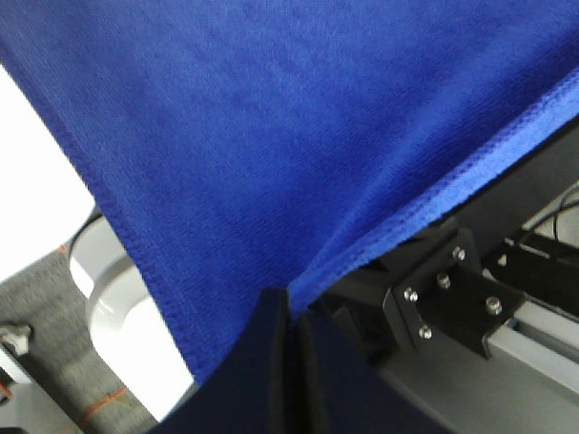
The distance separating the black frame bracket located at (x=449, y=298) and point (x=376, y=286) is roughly 2.0 inches.
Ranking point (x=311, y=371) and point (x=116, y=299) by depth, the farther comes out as point (x=116, y=299).
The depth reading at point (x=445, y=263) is 13.3 inches.
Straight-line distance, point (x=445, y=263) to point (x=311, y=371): 11.0 inches.
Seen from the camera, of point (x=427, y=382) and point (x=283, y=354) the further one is point (x=427, y=382).
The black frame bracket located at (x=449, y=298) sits 12.8 inches from the camera.
